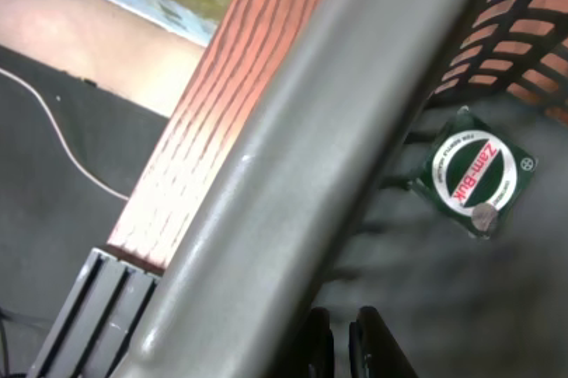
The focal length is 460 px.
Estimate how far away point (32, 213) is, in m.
1.10
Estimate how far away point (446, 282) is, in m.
0.31
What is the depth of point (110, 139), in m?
1.13
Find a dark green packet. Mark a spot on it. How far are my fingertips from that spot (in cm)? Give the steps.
Where the fingertips would meet: at (333, 334), depth ≈ 9.5 cm
Dark green packet: at (476, 171), depth ≈ 30.8 cm
Ahead = object depth − fingertip depth = 30.8 − 9.5 = 21.3 cm
Right of the fingertips ≈ 9.4 cm
Down from the fingertips ≈ -3.5 cm
Total distance = √(ahead² + right² + down²) = √(21.3² + 9.4² + (-3.5)²) = 23.5 cm
